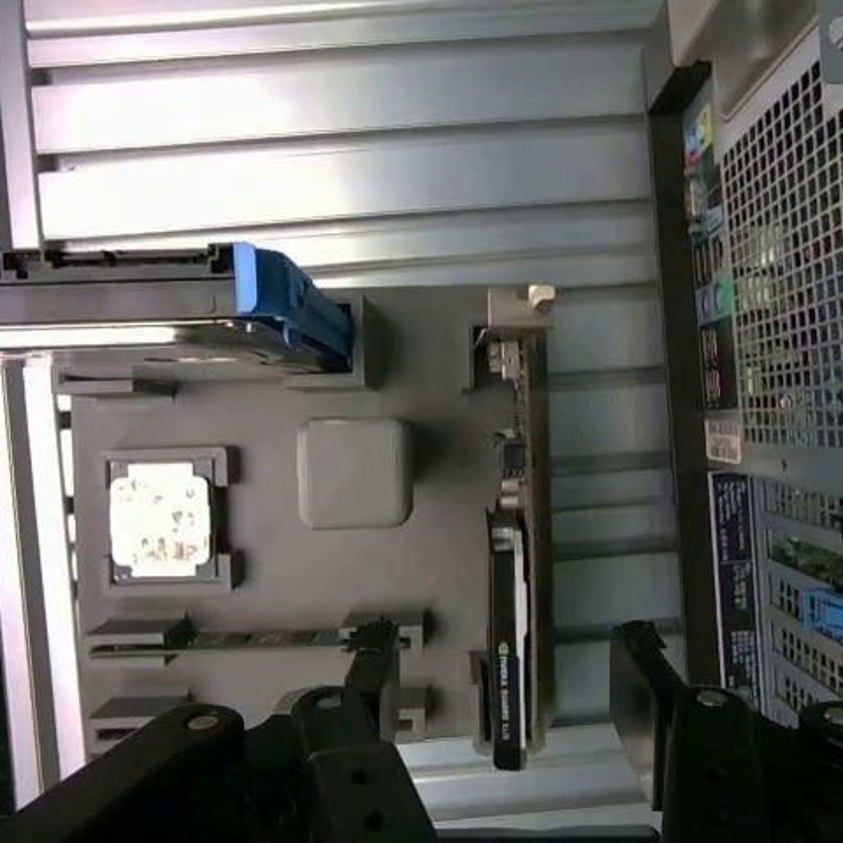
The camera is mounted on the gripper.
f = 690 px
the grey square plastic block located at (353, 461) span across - 2.9 cm
